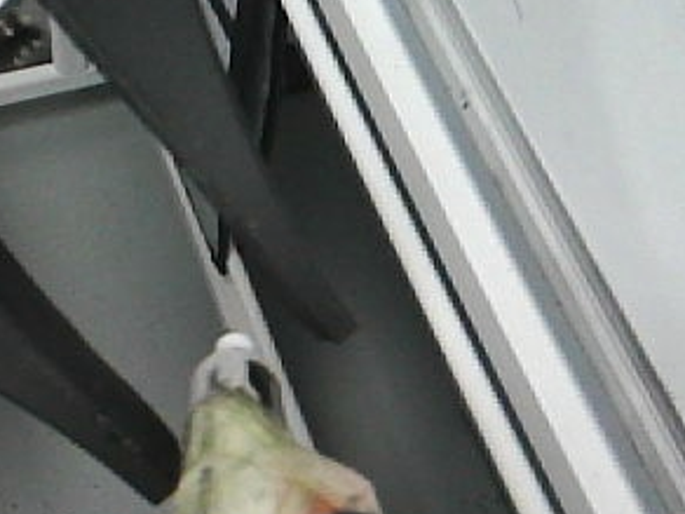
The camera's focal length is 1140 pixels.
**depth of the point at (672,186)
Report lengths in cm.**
approx. 25.4 cm

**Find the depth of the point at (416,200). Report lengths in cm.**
approx. 37.7 cm

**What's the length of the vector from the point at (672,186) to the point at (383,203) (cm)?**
approx. 18.1 cm

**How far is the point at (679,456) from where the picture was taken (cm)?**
approx. 27.7 cm

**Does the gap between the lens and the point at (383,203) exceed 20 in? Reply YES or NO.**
NO

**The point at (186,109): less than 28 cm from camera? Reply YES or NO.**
YES

